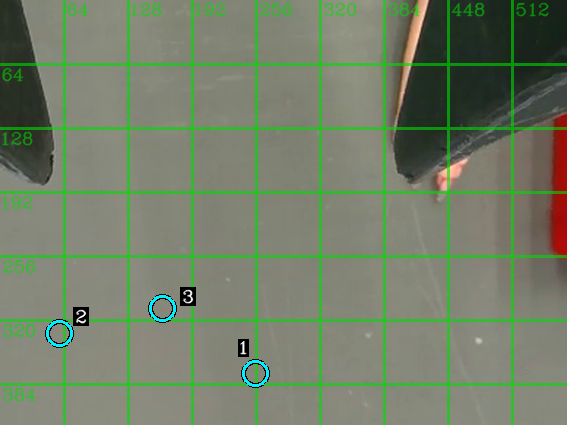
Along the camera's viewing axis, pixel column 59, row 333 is 16.5 inches out.
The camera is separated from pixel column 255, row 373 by 18.8 inches.
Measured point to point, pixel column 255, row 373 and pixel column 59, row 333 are 6.5 inches apart.
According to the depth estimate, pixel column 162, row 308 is 17.5 inches from the camera.
